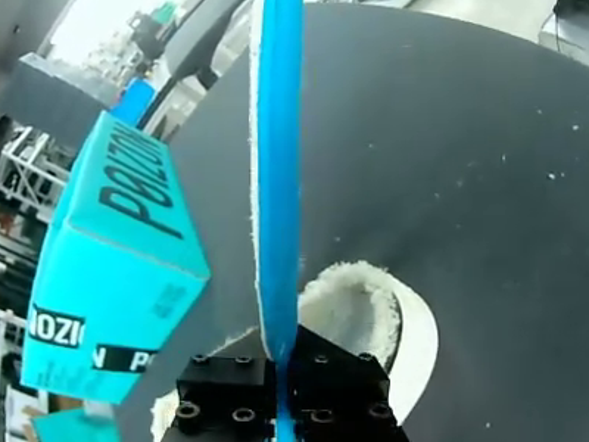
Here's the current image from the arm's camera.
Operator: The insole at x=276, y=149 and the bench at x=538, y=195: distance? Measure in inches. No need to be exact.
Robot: 6
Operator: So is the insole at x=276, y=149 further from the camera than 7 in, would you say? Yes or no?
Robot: no
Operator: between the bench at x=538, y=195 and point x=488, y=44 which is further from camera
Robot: point x=488, y=44
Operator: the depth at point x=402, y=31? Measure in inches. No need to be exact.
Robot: 10
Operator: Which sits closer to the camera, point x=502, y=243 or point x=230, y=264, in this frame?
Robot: point x=502, y=243
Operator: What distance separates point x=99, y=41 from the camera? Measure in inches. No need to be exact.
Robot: 150
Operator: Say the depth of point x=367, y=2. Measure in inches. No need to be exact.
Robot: 61
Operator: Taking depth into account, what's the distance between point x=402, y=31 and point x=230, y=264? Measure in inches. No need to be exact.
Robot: 12
